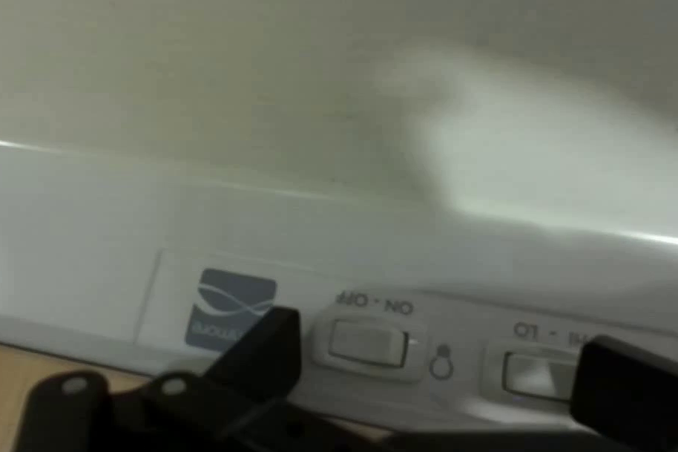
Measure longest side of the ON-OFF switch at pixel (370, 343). Approximately 0.8 in
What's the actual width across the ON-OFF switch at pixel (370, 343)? Approximately 0.4 in
